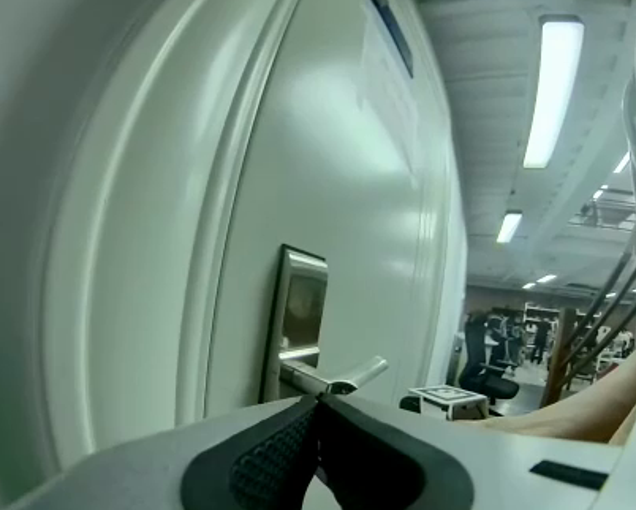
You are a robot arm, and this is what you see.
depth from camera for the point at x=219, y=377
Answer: Roughly 16.8 cm.
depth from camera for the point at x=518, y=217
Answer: Roughly 244.4 cm.
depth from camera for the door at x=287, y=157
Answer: Roughly 22.3 cm.
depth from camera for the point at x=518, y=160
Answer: Roughly 172.1 cm.
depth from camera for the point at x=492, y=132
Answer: Roughly 156.2 cm.
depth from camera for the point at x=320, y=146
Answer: Roughly 26.5 cm.
